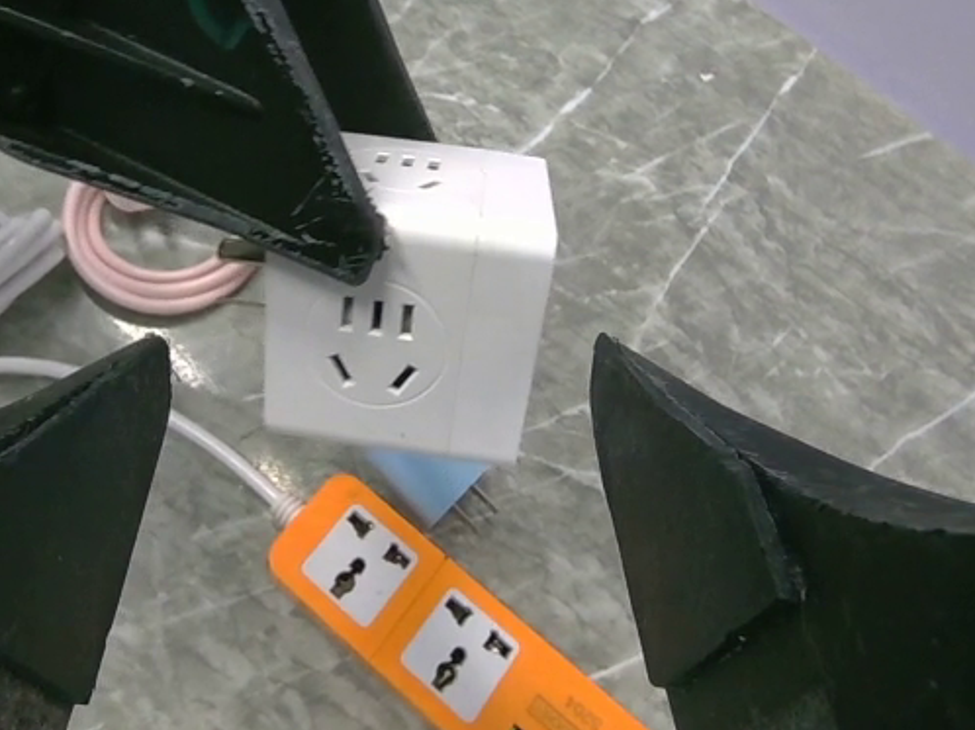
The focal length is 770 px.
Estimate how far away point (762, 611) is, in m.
0.075
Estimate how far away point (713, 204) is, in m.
0.450
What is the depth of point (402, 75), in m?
0.205
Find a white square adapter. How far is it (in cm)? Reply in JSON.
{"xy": [416, 359], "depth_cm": 16.0}
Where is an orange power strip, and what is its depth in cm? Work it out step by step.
Pixel: (463, 658)
Edge pixels: (407, 699), (495, 598)
Span in the image = sqrt((495 - 407)^2 + (699 - 598)^2) = 134 px
Physical span: about 4.8 cm
Depth = focal length * physical span / span in the image = 770 * 4.8 / 134 = 27.6 cm
